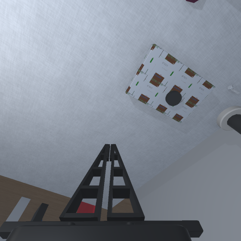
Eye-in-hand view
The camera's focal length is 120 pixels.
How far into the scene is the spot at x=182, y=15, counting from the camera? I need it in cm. 28.8 centimeters
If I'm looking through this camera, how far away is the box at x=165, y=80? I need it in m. 0.318 meters
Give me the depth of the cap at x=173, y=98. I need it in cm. 32.9 centimeters
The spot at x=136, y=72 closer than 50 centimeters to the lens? Yes
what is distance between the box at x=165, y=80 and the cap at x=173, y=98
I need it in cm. 5.4 centimeters
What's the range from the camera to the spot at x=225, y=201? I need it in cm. 51.0 centimeters
